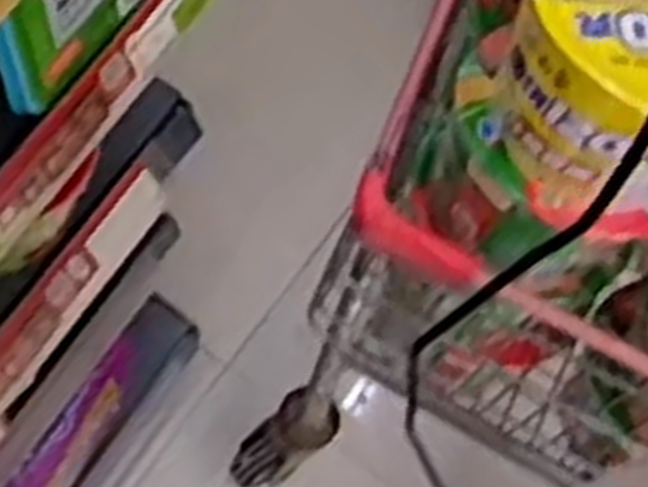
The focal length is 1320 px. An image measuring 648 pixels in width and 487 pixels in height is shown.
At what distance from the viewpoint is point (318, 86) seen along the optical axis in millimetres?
1836

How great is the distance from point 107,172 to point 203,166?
2.854ft

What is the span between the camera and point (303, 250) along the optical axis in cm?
184.4

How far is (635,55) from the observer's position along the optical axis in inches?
25.68

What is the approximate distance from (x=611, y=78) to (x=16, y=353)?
18.42 inches

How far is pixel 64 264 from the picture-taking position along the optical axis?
92.1 centimetres

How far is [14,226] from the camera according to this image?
71.8cm

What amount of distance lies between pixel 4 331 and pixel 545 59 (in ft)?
1.40

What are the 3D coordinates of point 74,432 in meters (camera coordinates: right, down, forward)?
(-0.225, 0.171, 1.197)

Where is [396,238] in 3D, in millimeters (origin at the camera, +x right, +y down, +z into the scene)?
(41, -4, 781)

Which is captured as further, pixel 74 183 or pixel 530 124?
pixel 74 183

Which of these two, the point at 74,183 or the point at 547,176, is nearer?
the point at 547,176

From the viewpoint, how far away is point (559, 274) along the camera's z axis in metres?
0.81

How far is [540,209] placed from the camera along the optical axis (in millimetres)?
738

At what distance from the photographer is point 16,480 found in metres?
1.14

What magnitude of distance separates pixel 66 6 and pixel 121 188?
29.3cm

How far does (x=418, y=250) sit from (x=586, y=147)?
130 millimetres

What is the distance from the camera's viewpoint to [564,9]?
658 mm

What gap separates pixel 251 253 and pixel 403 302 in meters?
0.93

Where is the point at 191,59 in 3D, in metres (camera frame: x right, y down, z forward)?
(-0.182, -0.253, 1.802)
